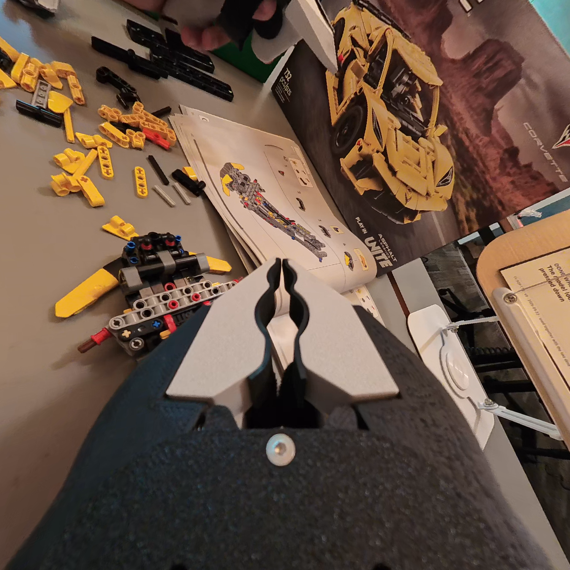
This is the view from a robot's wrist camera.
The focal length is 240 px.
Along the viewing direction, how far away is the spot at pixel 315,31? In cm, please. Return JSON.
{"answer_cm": 19.4}
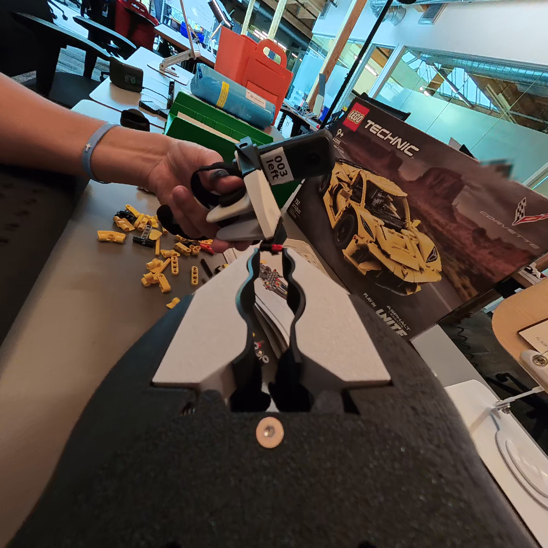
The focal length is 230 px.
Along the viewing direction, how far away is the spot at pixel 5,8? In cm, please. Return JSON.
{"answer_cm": 76.2}
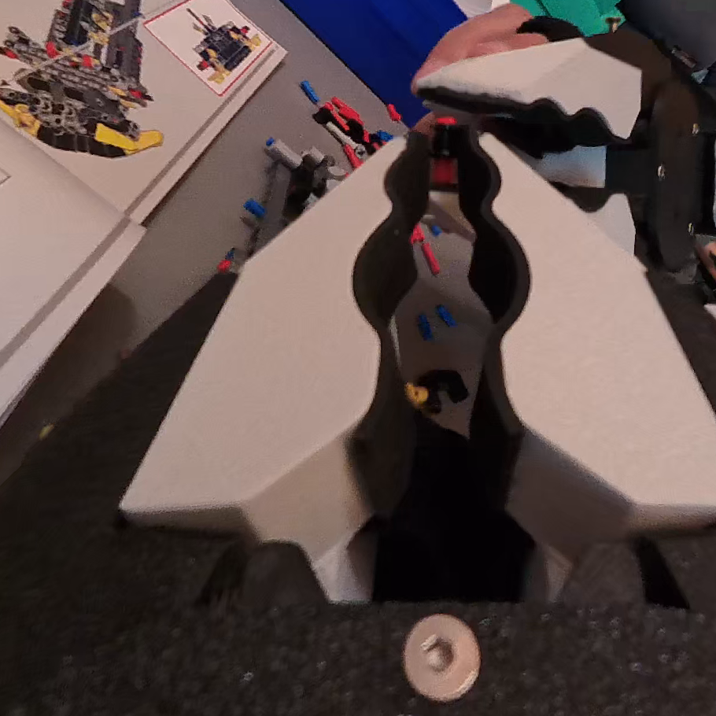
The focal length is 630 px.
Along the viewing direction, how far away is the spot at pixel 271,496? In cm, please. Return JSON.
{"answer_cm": 7.2}
